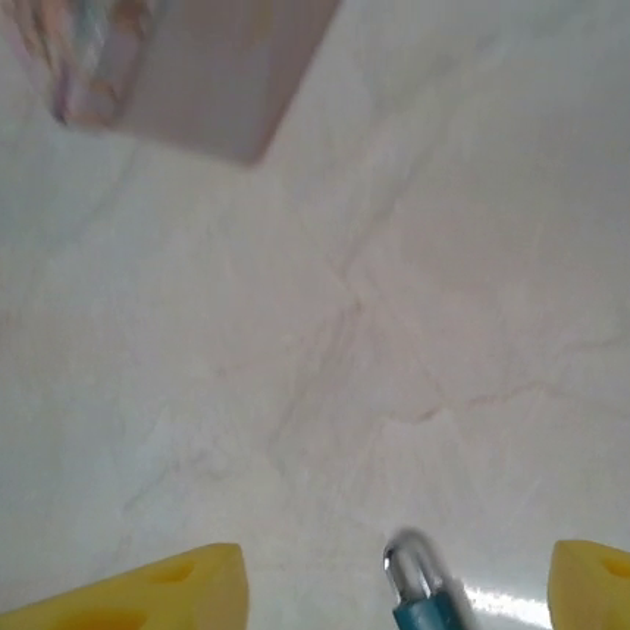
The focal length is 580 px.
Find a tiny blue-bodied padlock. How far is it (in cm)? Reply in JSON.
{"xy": [428, 617], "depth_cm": 21.1}
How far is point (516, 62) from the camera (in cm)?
19.4
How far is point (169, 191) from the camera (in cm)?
32.1
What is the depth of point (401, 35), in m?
0.223
